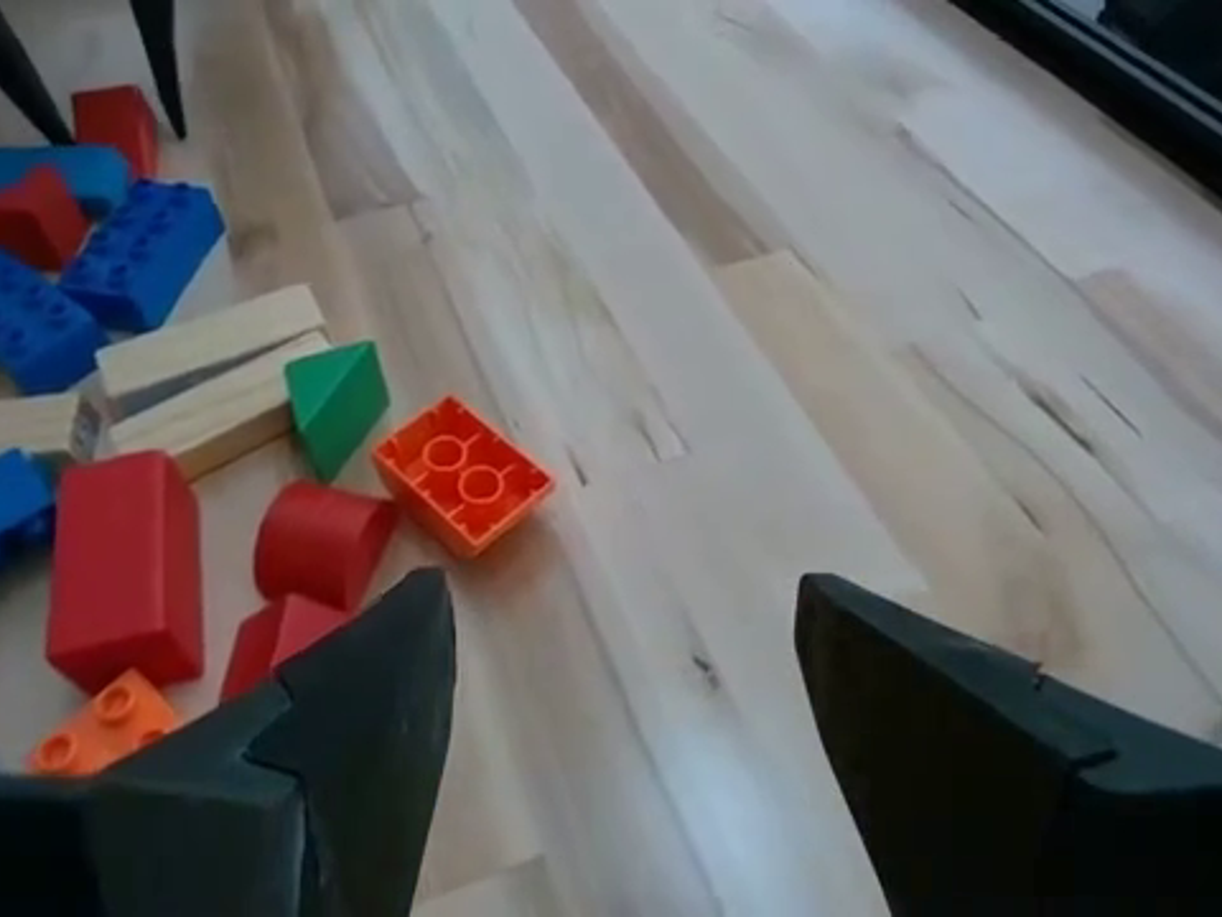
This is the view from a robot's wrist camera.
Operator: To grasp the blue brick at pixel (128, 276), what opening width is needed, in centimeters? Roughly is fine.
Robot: 4 centimeters
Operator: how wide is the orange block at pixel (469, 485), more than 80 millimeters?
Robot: nope
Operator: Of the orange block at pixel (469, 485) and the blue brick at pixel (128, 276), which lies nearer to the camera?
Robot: the orange block
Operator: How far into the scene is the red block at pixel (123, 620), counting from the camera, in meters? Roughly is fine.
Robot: 0.21 meters
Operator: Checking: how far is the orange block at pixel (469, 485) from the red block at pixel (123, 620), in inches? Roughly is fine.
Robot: 4 inches
